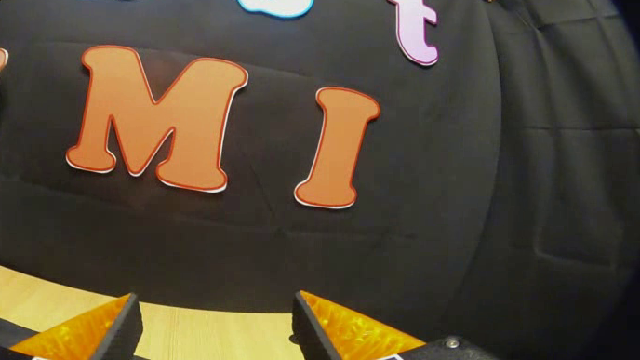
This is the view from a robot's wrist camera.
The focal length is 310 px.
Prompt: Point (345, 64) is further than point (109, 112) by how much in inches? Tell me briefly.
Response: I'd say 7.2 inches.

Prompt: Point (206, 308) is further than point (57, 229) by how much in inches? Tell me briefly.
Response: I'd say 8.3 inches.

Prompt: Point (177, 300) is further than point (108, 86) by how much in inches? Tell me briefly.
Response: I'd say 7.9 inches.

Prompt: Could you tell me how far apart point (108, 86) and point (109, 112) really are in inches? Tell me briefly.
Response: Straight line: 2.3 inches.

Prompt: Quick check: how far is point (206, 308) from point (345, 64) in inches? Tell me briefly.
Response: Close to 29.2 inches.

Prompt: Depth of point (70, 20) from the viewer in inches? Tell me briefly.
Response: Maybe 13.7 inches.

